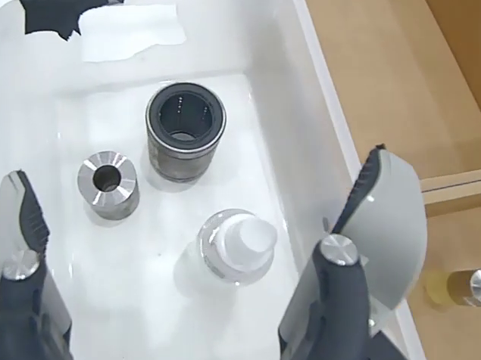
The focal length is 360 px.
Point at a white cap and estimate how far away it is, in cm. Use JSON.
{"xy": [245, 240], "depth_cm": 14.4}
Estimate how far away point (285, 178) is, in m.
0.285
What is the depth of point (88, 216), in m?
0.275
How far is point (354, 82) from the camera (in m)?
0.327
